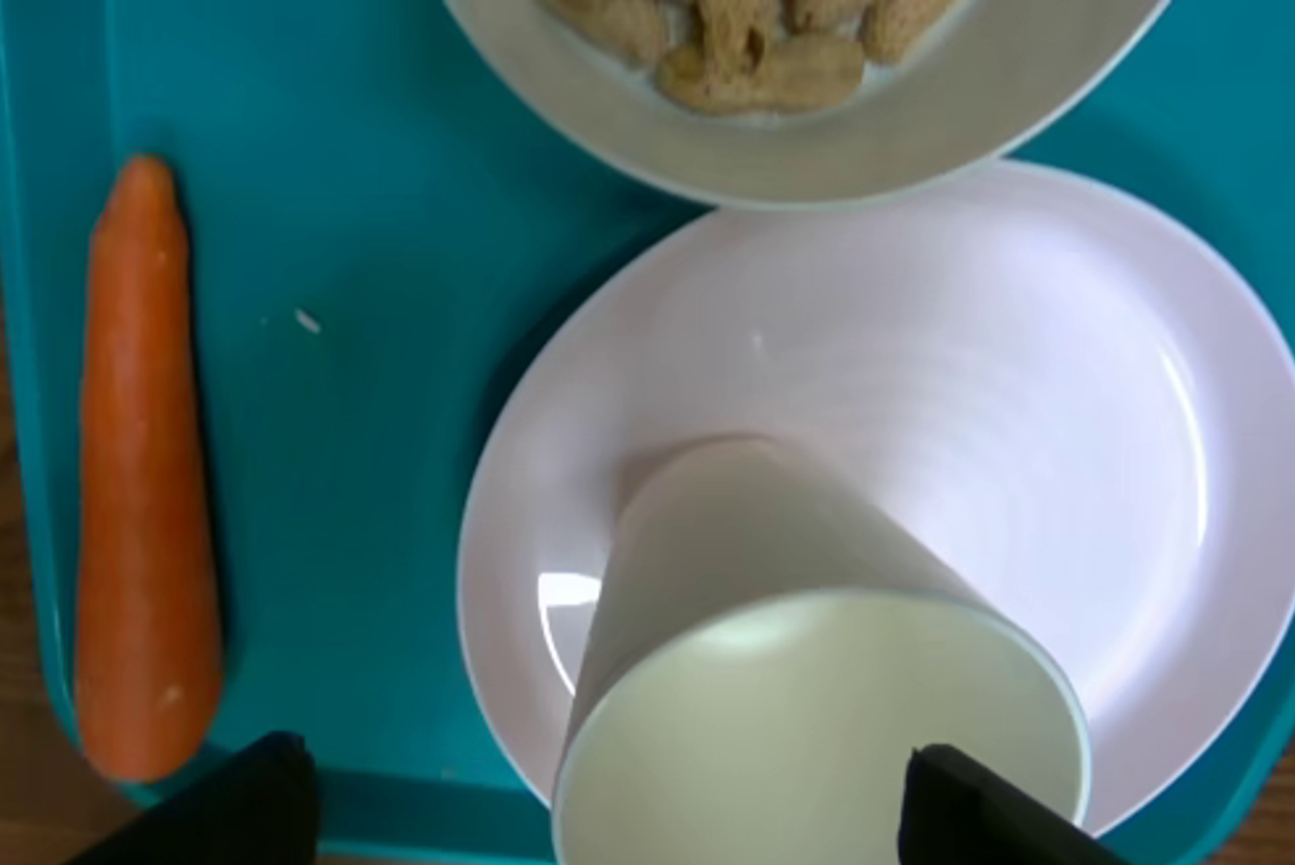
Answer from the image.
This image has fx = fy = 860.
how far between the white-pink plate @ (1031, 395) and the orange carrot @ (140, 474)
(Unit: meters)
0.191 m
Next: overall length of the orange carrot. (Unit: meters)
0.141 m
